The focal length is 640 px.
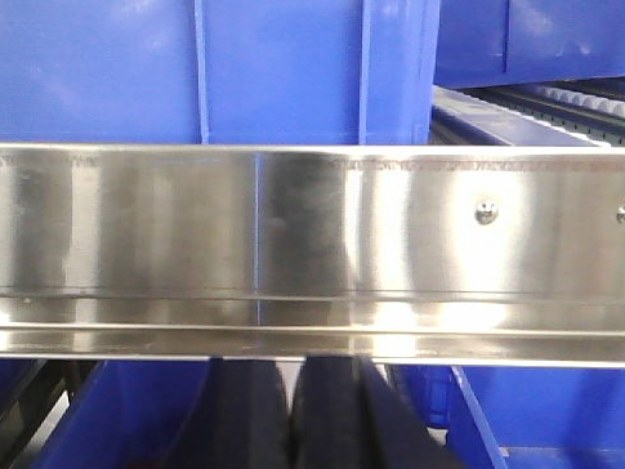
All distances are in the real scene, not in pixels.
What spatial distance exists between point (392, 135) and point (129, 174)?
0.390ft

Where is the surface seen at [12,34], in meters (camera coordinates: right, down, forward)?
(-0.128, -0.085, 0.266)

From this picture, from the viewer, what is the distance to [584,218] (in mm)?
279

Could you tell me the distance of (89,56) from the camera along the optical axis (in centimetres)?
27.0

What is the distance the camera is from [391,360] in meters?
0.288

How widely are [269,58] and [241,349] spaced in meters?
0.131

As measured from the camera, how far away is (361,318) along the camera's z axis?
0.964 feet

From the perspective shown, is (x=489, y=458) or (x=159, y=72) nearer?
(x=159, y=72)

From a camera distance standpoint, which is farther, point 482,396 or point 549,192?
point 482,396

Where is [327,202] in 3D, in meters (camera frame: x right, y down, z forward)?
(0.007, -0.014, 0.275)

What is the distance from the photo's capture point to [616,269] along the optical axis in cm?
28.7

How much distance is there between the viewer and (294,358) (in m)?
0.283

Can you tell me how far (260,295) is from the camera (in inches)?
11.34

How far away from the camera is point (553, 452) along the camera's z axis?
3.065 feet

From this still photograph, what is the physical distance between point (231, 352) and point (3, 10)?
17.7 centimetres

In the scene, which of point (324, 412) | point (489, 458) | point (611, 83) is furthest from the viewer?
point (611, 83)

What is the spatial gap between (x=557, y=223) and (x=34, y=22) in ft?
0.783

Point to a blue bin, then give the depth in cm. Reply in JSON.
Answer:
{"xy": [133, 28], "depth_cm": 26.7}
